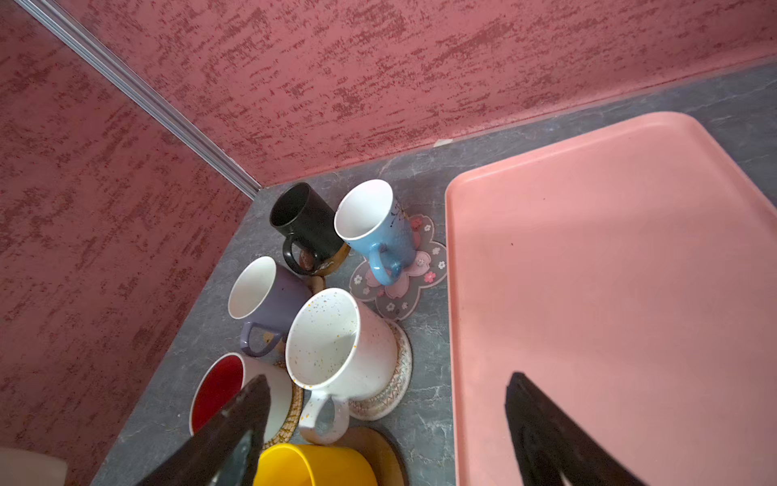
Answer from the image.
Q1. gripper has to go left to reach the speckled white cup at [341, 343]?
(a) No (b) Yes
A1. (b)

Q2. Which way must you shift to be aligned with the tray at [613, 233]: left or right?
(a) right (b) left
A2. (a)

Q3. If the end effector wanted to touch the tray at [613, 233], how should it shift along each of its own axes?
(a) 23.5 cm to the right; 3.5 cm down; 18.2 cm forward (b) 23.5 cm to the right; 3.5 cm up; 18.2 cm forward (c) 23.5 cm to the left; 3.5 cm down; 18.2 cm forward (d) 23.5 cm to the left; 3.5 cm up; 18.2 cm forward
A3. (a)

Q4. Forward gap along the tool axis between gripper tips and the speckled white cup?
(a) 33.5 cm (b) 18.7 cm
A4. (b)

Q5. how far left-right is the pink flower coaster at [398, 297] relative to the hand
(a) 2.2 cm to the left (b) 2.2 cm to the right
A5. (b)

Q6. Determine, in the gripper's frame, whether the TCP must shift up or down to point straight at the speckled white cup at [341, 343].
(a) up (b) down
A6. (b)

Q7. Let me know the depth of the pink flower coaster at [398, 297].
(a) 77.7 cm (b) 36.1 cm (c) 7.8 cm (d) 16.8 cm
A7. (b)

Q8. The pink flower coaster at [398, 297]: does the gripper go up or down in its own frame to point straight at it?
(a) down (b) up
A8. (a)

